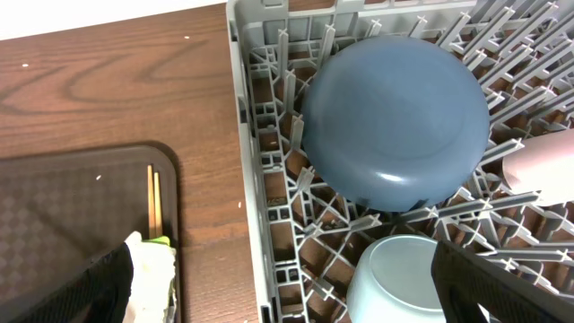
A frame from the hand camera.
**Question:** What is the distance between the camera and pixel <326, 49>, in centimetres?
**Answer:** It's roughly 37.0 cm from the lens.

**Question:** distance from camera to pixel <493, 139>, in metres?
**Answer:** Looks like 0.375 m.

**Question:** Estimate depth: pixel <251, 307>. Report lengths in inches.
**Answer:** 12.6 in, roughly.

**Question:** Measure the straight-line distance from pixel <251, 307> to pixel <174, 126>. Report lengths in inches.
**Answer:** Around 9.6 in.

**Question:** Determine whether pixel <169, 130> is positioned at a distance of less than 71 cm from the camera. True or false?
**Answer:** true

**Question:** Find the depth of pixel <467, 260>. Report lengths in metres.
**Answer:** About 0.079 m.

